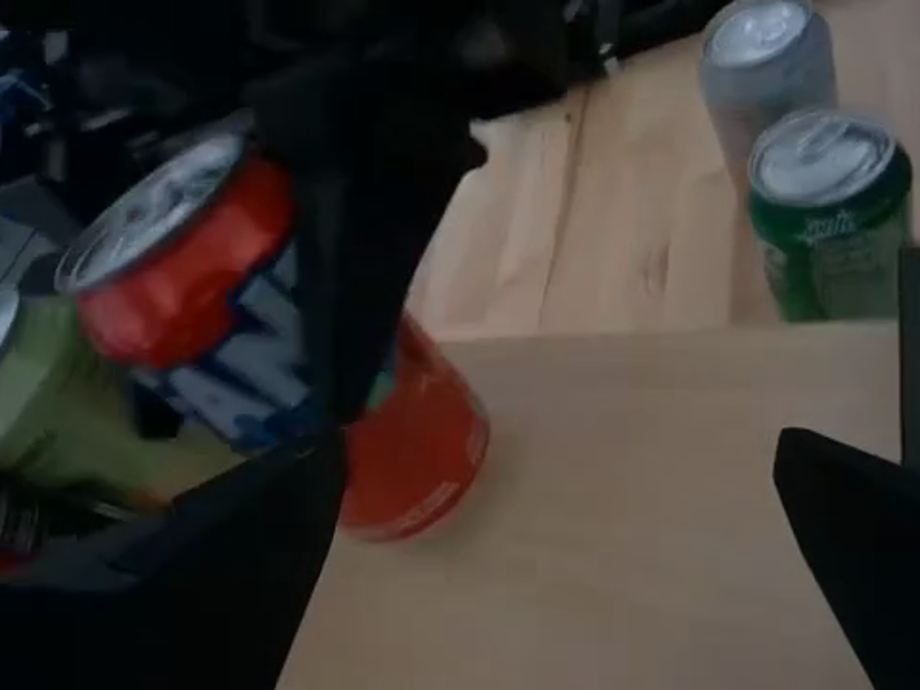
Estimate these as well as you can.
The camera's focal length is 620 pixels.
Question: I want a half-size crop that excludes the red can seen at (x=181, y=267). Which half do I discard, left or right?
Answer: left

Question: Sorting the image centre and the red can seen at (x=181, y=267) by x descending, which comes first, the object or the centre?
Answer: the centre

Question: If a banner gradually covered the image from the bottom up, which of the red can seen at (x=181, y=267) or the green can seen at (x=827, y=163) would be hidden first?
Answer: the red can

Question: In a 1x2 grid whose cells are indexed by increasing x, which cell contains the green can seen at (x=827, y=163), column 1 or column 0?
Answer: column 1

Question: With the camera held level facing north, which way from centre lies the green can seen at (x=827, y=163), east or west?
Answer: east

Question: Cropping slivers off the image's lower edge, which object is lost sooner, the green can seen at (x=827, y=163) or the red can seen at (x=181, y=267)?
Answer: the red can

